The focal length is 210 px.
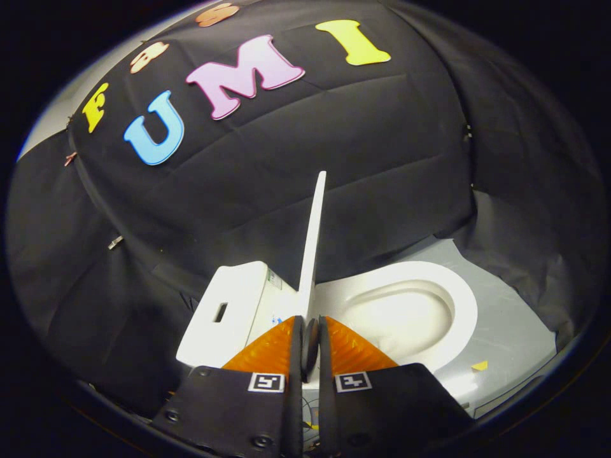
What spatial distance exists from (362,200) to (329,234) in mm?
234

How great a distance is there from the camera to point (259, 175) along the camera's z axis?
2.580 ft

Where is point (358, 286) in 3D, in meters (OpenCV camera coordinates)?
(0.151, 0.188, 0.549)

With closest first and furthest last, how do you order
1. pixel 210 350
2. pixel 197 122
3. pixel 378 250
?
pixel 210 350 < pixel 197 122 < pixel 378 250

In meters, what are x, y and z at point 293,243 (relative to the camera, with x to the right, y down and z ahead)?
(-0.061, 0.080, 0.996)

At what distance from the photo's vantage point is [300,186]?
81.3 centimetres

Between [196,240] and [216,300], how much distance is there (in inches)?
24.71

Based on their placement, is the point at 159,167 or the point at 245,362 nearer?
the point at 245,362

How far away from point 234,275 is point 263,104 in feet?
2.259

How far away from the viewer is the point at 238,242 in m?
1.004

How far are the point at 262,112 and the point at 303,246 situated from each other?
2.354ft

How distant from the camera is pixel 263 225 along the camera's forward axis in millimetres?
938

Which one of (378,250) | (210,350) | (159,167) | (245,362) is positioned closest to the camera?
(245,362)

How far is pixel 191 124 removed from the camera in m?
0.633

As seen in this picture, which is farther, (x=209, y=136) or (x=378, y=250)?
(x=378, y=250)

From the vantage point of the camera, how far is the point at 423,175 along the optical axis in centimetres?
73.9

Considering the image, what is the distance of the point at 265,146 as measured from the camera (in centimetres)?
71.0

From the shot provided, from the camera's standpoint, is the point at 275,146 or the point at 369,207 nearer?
the point at 275,146

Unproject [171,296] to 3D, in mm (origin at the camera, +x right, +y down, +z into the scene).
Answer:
(-1032, 582, 1237)

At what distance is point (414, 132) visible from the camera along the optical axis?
2.048 ft

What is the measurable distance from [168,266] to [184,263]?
0.567 ft

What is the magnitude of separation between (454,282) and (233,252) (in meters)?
1.000

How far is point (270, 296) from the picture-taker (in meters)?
0.523
